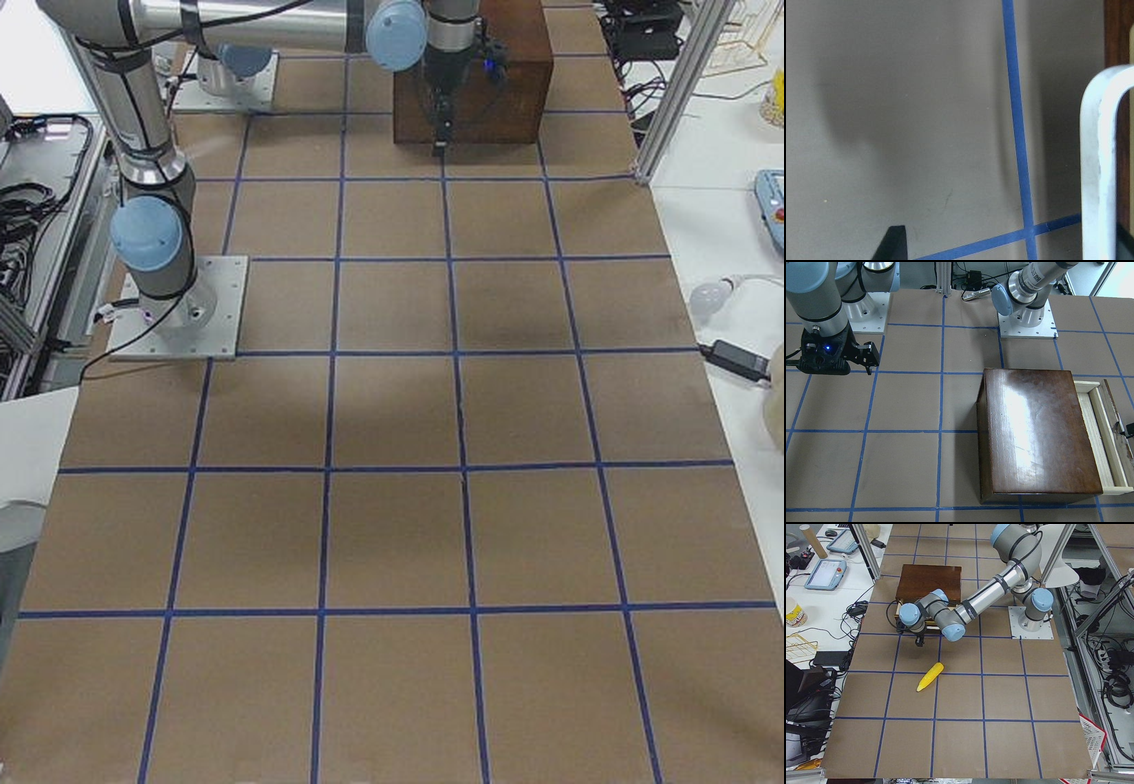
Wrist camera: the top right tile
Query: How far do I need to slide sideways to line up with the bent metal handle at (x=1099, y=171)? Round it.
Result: Right by 4 cm
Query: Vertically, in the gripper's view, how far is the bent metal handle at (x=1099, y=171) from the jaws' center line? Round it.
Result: Up by 4 cm
